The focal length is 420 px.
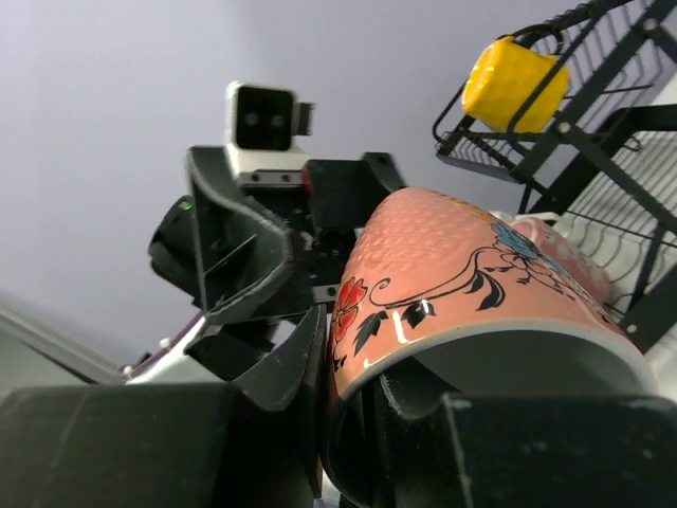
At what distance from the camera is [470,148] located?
61.7cm

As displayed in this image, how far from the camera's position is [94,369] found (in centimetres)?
77.4

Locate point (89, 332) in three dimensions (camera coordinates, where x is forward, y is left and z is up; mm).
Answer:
(767, 479, -134)

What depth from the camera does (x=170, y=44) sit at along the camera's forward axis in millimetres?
632

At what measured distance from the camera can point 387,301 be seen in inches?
4.05

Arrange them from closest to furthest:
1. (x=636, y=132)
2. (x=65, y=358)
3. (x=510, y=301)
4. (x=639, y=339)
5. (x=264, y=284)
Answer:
(x=510, y=301) → (x=264, y=284) → (x=639, y=339) → (x=636, y=132) → (x=65, y=358)

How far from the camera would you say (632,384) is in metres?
0.10

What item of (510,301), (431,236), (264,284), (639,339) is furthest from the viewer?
(639,339)

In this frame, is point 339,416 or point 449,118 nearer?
point 339,416

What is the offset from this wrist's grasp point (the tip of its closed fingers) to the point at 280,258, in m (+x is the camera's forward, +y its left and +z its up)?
(0.011, 0.024, 0.019)

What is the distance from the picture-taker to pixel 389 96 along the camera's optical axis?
0.67m

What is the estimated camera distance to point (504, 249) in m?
0.11

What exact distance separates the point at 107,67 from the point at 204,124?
0.17 m

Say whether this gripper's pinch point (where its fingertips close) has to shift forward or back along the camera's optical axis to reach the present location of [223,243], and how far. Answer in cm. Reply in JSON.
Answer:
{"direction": "forward", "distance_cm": 6.6}

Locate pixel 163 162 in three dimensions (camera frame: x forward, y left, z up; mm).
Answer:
(683, 303, 162)

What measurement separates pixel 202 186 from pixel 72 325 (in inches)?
28.28

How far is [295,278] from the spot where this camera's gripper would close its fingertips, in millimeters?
95

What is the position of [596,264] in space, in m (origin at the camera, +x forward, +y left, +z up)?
(0.487, -0.294, -0.004)

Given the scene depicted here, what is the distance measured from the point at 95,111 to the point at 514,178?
0.64 m

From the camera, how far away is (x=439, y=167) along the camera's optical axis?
0.71 meters

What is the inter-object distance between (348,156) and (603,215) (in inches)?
15.32

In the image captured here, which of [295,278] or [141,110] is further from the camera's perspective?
[141,110]

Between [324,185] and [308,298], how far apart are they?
0.08 meters

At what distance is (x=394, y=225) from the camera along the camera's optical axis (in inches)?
5.33

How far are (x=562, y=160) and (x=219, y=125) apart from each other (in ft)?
1.90

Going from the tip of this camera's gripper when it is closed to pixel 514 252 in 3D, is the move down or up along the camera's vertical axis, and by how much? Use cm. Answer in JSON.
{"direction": "up", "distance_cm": 2.0}

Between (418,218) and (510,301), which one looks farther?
(418,218)
